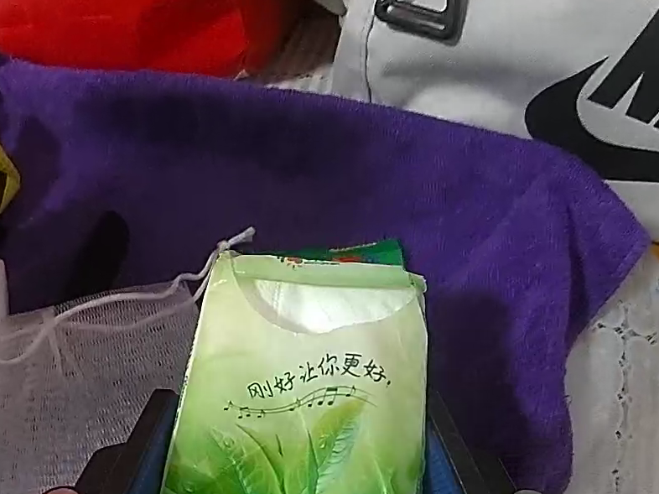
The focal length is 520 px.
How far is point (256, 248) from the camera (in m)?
0.195
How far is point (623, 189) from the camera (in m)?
0.162
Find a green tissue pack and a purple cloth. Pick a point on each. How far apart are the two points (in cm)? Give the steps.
Green tissue pack: pixel (297, 451), depth ~ 9.6 cm
Purple cloth: pixel (521, 242), depth ~ 15.8 cm
Difference across the image ~ 8.6 cm
Depth difference = 15.8 - 9.6 = 6.2 cm
Straight-line distance = sqrt(difference across the image**2 + depth difference**2) = sqrt(8.6**2 + 6.2**2) = 10.6 cm
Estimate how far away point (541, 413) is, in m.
0.126
